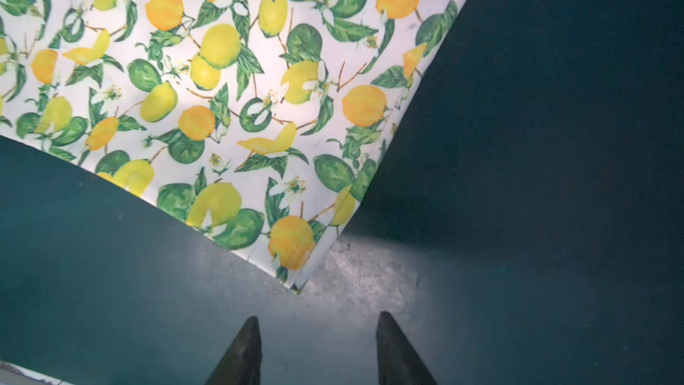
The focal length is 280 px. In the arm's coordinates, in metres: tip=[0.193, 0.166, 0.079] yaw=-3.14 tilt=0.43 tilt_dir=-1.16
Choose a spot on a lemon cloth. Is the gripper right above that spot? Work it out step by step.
Lemon cloth: at (213, 72)
Going straight down, the gripper lands at: (340, 265)
Offset right in the image ≈ -0.070 m
Offset up in the image ≈ 0.102 m
Image right, in the arm's axes = (cos(yaw), sin(yaw)) = (cos(-3.14), sin(-3.14)) = (-1.000, -0.002)
Image up, in the arm's axes = (-sin(yaw), cos(yaw)) = (0.002, -1.000)
Move = offset right × image right + offset up × image up = -0.070 × (-1.000, -0.002) + 0.102 × (0.002, -1.000) = (0.070, -0.102) m
New position = tip + move = (0.193, 0.166) + (0.070, -0.102) = (0.263, 0.064) m
Distance to move = √(0.070² + (-0.102)²) = 0.124 m
Lined up (within 0.02 m)? 0.124 ≥ 0.02, so no
